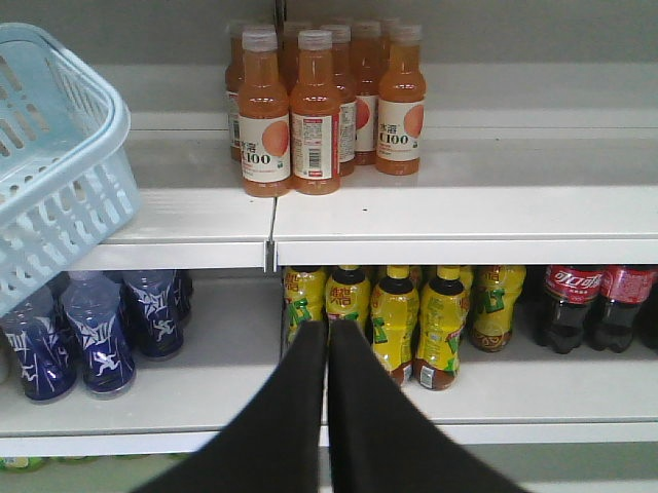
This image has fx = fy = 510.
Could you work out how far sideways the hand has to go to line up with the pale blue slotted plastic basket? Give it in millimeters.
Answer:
234 mm to the left
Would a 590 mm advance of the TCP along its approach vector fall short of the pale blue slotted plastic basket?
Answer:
no
